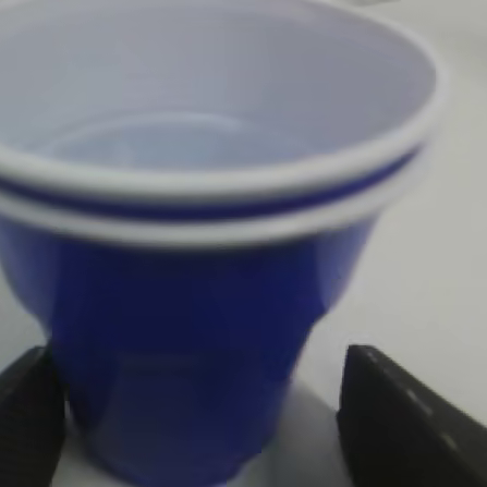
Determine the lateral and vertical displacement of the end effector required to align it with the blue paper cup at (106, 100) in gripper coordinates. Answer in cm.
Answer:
It's 2.0 cm left and 6.1 cm up in the gripper's frame.
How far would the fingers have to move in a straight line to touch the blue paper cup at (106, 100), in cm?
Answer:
6.5 cm from the fingertips.
